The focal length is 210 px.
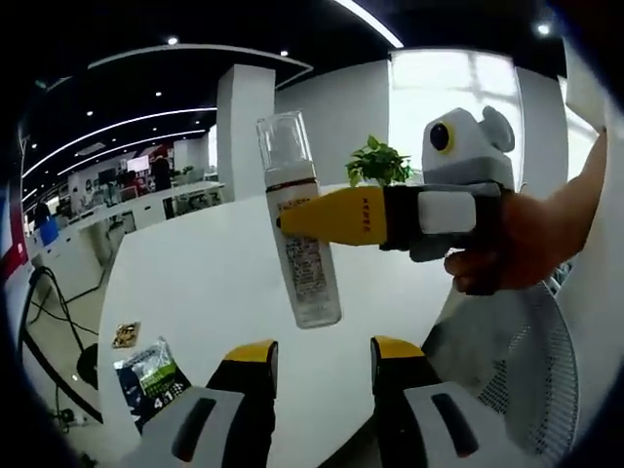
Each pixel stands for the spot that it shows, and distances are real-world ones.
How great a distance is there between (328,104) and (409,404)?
137.01 inches

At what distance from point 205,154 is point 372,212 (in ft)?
21.15

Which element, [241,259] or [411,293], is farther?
[241,259]

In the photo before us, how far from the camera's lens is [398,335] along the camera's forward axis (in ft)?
0.91

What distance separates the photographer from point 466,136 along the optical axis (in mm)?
102

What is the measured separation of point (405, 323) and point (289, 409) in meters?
0.22

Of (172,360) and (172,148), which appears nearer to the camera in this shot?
(172,360)

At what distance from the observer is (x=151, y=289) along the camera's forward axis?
35.0 centimetres

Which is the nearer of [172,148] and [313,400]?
[313,400]

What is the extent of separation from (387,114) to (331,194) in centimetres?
285.0

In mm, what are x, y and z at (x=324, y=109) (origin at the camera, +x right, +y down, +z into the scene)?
(34, -2187, 2750)

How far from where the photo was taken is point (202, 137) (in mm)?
4613

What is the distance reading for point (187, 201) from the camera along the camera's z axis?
134.15 inches

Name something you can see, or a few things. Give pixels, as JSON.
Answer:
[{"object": "blown-out window", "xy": [450, 92]}]

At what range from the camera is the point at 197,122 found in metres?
4.26

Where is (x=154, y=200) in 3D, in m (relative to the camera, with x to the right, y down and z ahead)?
(-1.841, -0.517, 1.667)

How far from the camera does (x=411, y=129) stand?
82.71 inches

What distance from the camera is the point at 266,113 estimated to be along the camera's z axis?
99.08 inches
